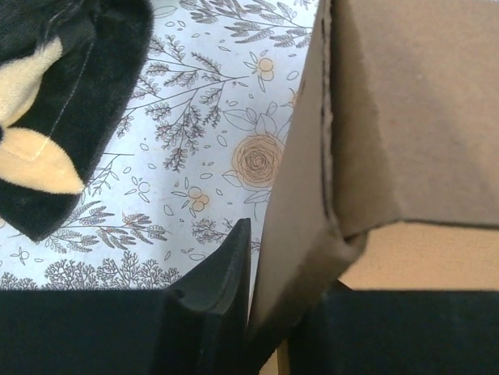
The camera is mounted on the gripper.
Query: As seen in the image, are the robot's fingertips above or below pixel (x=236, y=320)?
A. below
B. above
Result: B
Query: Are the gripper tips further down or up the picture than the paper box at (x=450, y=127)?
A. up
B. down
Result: B
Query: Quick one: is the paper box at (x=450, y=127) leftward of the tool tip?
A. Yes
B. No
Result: B
